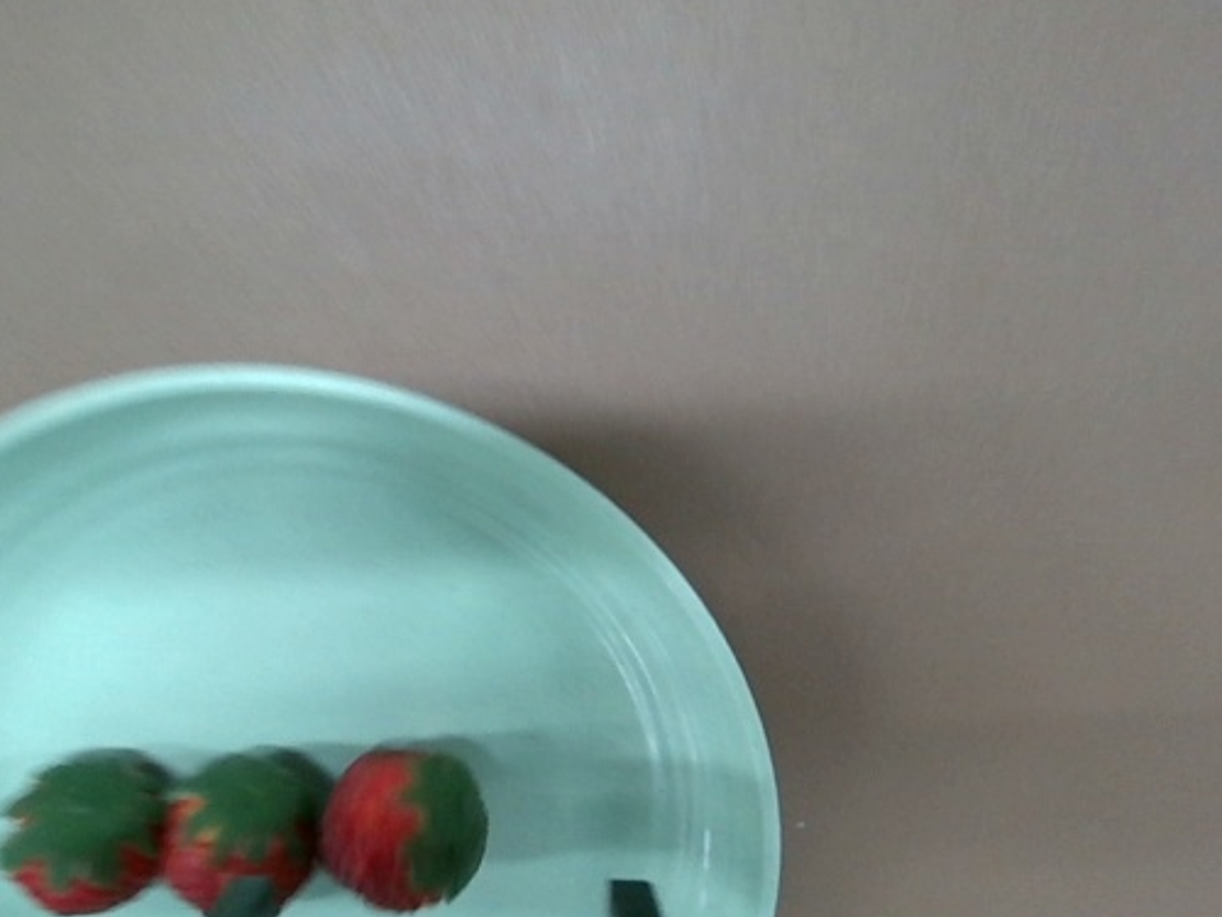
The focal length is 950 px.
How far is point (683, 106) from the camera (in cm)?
17.3
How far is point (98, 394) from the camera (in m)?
0.164
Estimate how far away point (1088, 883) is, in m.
0.216
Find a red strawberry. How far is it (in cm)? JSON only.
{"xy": [406, 813], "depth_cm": 18.0}
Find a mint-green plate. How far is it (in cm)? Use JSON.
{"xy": [189, 563], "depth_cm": 19.1}
